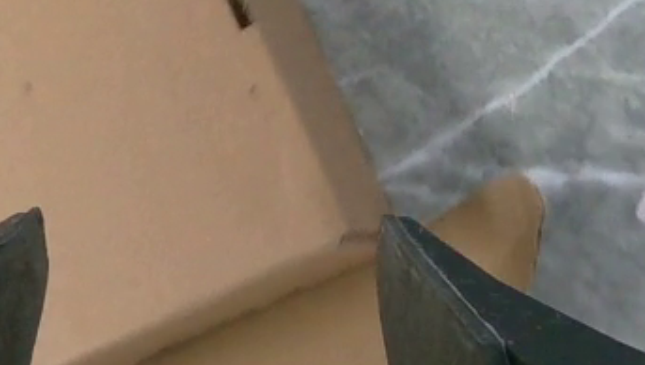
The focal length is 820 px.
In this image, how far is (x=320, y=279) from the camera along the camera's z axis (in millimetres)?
243

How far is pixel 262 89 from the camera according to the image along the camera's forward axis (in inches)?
8.29

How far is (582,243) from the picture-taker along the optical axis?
250mm

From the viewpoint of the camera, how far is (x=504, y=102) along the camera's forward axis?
0.842 feet

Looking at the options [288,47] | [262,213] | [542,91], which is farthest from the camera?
[542,91]

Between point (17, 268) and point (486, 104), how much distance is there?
16.9cm

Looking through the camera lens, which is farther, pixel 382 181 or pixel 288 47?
pixel 382 181

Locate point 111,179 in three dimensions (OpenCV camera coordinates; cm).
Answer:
(-5.8, -0.1, 22.1)

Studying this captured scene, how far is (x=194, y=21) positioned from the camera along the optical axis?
8.53 inches

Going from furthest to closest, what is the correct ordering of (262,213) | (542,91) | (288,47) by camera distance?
(542,91), (288,47), (262,213)

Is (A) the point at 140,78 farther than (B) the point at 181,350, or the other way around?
(B) the point at 181,350

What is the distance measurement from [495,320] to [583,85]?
0.17 meters

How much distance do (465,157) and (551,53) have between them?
0.133ft

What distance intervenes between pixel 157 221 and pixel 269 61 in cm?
5.2

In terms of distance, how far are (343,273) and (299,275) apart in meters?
0.03

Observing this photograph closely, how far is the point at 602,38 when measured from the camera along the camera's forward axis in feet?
0.82

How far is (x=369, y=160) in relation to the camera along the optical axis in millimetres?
262

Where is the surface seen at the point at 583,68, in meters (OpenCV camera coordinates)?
(0.078, -0.035, 0.251)

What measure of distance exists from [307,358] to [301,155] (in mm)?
77

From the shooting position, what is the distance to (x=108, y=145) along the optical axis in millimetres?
222

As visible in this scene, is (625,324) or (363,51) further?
(363,51)

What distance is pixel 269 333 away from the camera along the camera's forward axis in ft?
0.85

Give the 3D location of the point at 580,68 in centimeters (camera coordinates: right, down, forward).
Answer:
(7.7, -3.5, 25.1)
